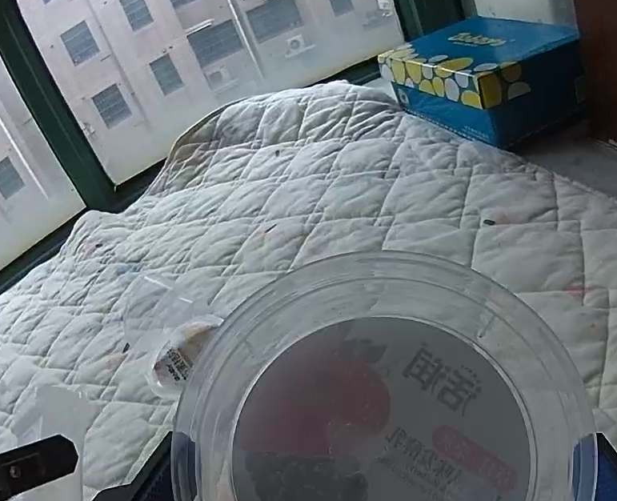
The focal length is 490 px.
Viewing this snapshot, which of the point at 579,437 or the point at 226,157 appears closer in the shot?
the point at 579,437

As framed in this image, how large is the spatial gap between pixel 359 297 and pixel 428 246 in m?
0.261

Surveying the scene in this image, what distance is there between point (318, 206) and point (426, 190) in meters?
0.110

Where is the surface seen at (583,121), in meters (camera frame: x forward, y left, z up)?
(0.436, -0.274, 0.140)

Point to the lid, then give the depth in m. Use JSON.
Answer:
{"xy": [381, 472], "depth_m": 0.096}

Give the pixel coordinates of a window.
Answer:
[140,24]

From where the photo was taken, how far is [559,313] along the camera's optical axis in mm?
263

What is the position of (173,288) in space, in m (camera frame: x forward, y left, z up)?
(0.476, 0.135, -0.035)

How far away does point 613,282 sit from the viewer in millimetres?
262

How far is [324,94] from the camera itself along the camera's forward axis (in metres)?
0.662

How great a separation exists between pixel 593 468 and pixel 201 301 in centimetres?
38.3

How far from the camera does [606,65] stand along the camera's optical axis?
34.0 cm

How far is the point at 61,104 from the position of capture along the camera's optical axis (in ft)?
2.226

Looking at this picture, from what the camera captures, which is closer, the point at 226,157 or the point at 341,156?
the point at 341,156

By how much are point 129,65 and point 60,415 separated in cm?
54.1

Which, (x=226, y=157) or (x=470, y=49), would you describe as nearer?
(x=470, y=49)

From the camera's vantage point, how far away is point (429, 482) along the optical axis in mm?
93

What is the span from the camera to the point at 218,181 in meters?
0.649

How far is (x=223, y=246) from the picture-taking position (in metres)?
0.494
